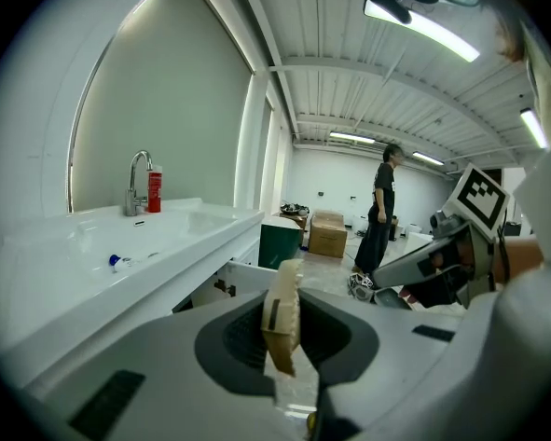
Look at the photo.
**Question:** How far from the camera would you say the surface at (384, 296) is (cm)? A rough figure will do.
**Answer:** 107

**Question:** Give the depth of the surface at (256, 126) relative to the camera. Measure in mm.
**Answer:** 1605

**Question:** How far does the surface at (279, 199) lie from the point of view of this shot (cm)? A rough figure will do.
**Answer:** 359

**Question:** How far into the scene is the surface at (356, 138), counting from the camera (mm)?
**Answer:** 3080

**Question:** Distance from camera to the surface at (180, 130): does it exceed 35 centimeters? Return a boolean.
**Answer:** True

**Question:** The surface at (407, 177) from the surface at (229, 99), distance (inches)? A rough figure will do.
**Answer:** 212

